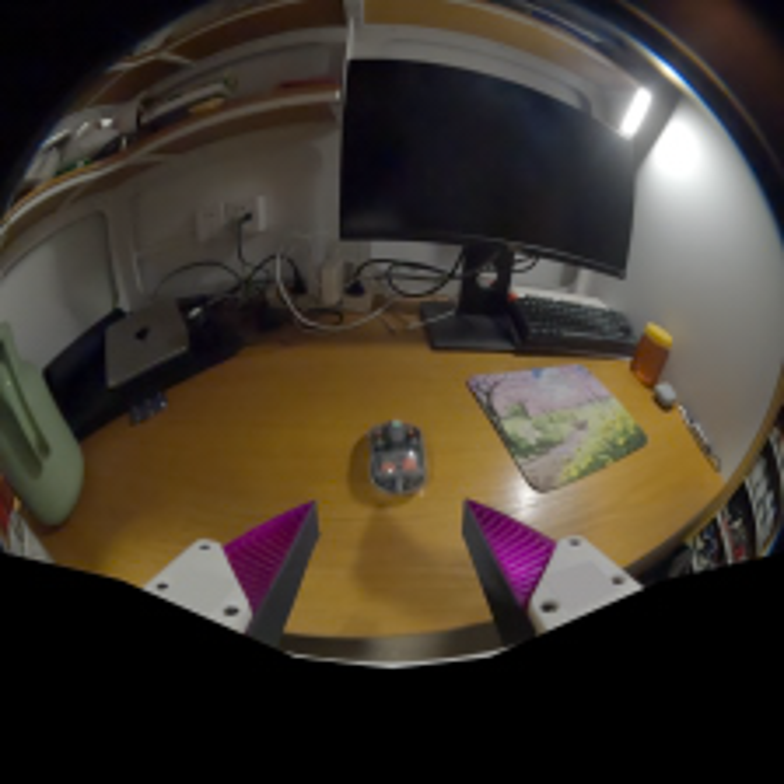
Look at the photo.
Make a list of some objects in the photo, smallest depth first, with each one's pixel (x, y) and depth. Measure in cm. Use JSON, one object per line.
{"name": "small white object", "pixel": [579, 579], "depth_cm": 6.8}
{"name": "small white object", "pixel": [201, 579], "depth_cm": 6.9}
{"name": "transparent computer mouse", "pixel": [397, 453], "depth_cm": 30.4}
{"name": "colorful mouse pad", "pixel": [558, 425], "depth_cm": 38.3}
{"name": "black keyboard", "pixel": [544, 327], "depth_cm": 51.1}
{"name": "small white object", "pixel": [208, 218], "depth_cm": 53.3}
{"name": "white wall socket", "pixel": [253, 208], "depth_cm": 54.1}
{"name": "small white object", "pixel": [334, 271], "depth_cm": 54.7}
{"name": "small white object", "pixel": [582, 281], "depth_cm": 67.6}

